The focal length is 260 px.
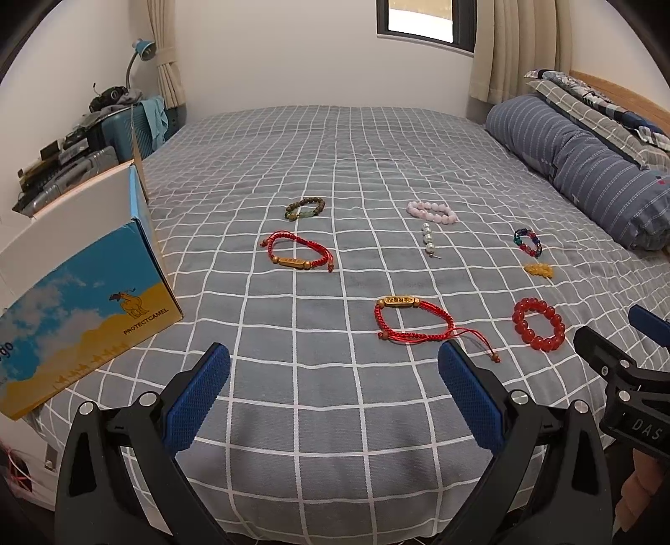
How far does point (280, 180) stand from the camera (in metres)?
0.483

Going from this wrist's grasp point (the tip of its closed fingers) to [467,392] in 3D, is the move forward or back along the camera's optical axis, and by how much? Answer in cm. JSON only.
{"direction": "back", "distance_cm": 5.2}

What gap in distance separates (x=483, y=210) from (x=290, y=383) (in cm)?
42.9

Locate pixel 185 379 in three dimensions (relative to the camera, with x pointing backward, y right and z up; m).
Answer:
(-0.076, -0.053, -0.037)

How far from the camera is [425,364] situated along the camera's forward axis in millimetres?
195

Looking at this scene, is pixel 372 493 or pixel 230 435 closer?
pixel 372 493

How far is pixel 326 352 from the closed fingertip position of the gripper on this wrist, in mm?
79

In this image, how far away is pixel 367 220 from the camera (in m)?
0.353

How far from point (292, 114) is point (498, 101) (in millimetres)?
974

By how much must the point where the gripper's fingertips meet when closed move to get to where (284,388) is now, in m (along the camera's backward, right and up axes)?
(-0.047, -0.037, -0.049)

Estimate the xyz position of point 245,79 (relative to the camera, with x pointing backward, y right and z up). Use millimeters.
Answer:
(-910, -421, 935)

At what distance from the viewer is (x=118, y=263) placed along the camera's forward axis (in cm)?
15.1

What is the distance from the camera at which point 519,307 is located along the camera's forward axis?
232 mm

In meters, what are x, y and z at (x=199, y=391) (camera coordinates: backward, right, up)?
(-0.078, -0.048, -0.042)

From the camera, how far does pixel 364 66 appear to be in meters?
0.893

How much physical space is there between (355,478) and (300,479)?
0.116 feet

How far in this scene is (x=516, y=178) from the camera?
0.602m

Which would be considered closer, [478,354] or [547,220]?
[478,354]

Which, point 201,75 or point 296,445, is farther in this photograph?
point 201,75

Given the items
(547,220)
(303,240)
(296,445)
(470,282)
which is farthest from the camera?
(547,220)

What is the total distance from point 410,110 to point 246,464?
1.305 m

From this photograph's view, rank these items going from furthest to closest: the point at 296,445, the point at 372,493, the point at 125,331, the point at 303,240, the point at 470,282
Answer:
1. the point at 303,240
2. the point at 470,282
3. the point at 125,331
4. the point at 296,445
5. the point at 372,493

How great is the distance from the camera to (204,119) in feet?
3.124

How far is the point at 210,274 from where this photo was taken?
26.7cm

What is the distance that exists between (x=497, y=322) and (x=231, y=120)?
1.186 metres

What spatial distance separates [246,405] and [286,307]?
10.0 centimetres

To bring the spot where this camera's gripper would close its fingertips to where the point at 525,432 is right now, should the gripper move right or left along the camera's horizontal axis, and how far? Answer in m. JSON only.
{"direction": "right", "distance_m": 0.053}
